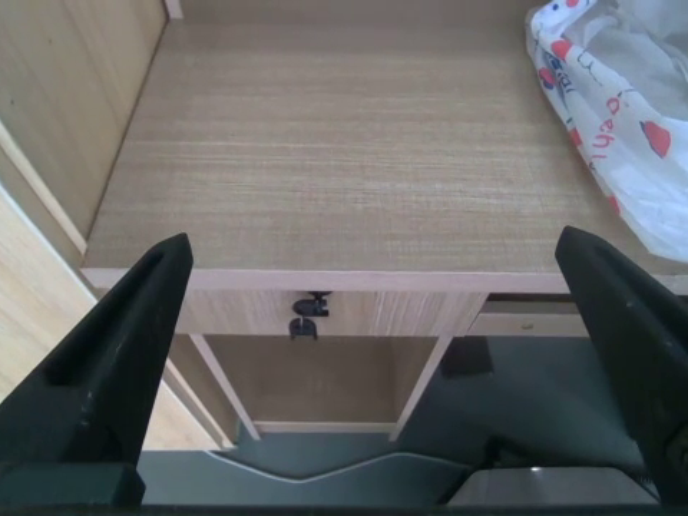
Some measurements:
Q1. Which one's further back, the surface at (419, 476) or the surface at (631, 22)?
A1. The surface at (419, 476).

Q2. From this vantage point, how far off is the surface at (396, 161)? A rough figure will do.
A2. 40 cm.

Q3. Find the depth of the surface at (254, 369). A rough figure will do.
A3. 87 cm.

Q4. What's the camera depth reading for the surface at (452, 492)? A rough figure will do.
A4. 89 cm.

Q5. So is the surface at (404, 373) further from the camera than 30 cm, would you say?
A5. Yes.

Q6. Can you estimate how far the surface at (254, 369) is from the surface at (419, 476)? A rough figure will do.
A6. 38 cm.

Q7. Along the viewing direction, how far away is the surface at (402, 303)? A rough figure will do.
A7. 41 cm.

